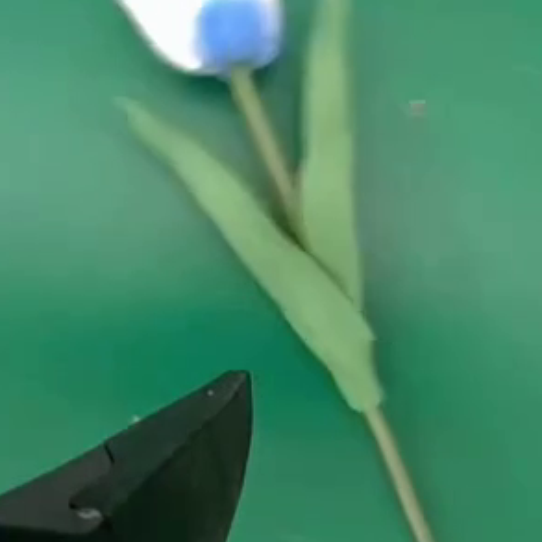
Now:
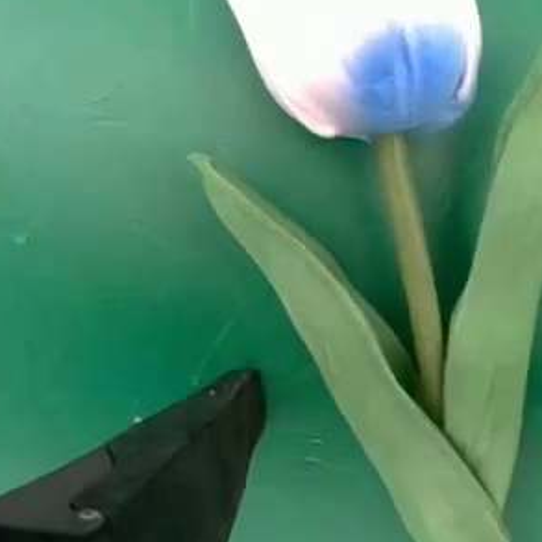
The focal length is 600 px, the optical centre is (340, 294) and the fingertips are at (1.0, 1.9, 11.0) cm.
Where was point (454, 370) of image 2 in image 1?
[307, 212]
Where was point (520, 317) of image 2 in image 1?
[339, 169]
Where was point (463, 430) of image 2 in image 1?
[319, 247]
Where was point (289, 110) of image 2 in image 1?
[168, 60]
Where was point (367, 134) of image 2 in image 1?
[218, 69]
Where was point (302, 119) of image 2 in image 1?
[176, 65]
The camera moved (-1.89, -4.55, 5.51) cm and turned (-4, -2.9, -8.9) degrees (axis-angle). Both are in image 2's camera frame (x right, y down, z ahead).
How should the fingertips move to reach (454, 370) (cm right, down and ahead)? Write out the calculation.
In image 1: (307, 212)
Lens distortion: small
Corrected for the turn = (307, 212) rotated by (4, 2.9, 8.9) degrees = (354, 167)
Parallax in y = 167 - 370 = -203 px
Pixels from centre = 167 - 294 = -127 px
Depth = (focal length · move down - pixels from centre · move ahead) / parallax = (600 · (-4.55) - (-127) · 5.51) / (-203) = (-2730 - (-699.77)) / (-203) = -2030.23 / (-203) = 10.0 cm
Right of the camera = (x - centre x) · depth / focal length = (454 - 340) · 10.0 / 600 = 1.9 cm
Down from the camera = (y - centre y) · depth / focal length = (370 - 294) · 10.0 / 600 = 1.3 cm
From the fingertips = (right, down, depth) - fingertips = (1.9, 1.3, 10.0) - (1.0, 1.9, 11.0) = (0.9, -0.6, -1.0) cm
Would closing now pinch that exact spot? yes
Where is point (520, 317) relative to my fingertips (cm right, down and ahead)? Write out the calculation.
In image 1: (339, 169)
Lens distortion: small
Corrected for the turn = (339, 169) rotated by (4, 2.9, 8.9) degrees = (393, 128)
Parallax in y = 128 - 317 = -189 px
Pixels from centre = 128 - 294 = -166 px
Depth = (focal length · move down - pixels from centre · move ahead) / parallax = (600 · (-4.55) - (-166) · 5.51) / (-189) = (-2730 - (-914.66)) / (-189) = -1815.34 / (-189) = 9.6 cm
Right of the camera = (x - centre x) · depth / focal length = (520 - 340) · 9.6 / 600 = 2.9 cm
Down from the camera = (y - centre y) · depth / focal length = (317 - 294) · 9.6 / 600 = 0.4 cm
From the fingertips = (right, down, depth) - fingertips = (2.9, 0.4, 9.6) - (1.0, 1.9, 11.0) = (1.9, -1.5, -1.4) cm
Would closing now pinch that exact spot? no
